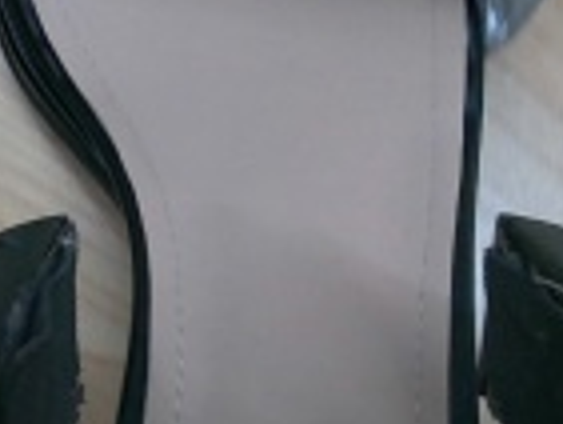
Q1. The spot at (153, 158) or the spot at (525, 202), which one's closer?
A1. the spot at (153, 158)

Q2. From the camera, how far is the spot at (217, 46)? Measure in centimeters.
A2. around 14.3 cm

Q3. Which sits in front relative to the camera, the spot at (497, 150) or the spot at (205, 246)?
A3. the spot at (205, 246)

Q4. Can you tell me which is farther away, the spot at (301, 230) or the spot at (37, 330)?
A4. the spot at (301, 230)

